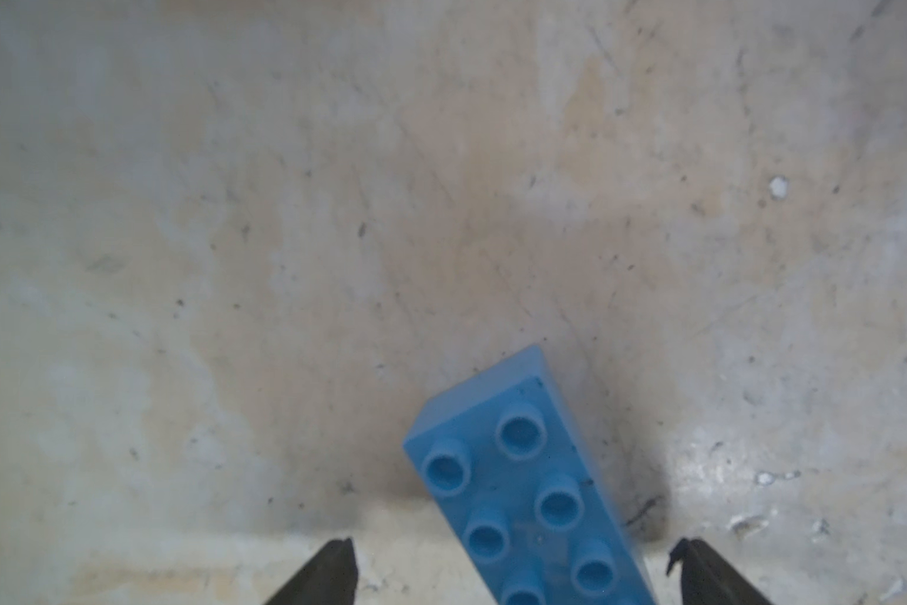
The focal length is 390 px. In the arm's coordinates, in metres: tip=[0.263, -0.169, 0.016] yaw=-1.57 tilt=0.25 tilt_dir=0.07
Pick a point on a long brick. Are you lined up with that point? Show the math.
Long brick: pixel (536, 524)
Where the gripper would land: (501, 547)
Offset right in the image ≈ 0.007 m
Offset up in the image ≈ 0.017 m
Image right, in the arm's axes = (cos(yaw), sin(yaw)) = (cos(-1.57), sin(-1.57)) = (0.001, -1.000)
Image up, in the arm's axes = (-sin(yaw), cos(yaw)) = (1.000, 0.001)
Move = offset right × image right + offset up × image up = 0.007 × (0.001, -1.000) + 0.017 × (1.000, 0.001) = (0.017, -0.007) m
Goal = tip + move = (0.263, -0.169) + (0.017, -0.007) = (0.280, -0.176) m
Length of the move = √(0.017² + (-0.007)²) = 0.018 m
Lined up (within 0.02 m)? 0.018 < 0.02, so yes
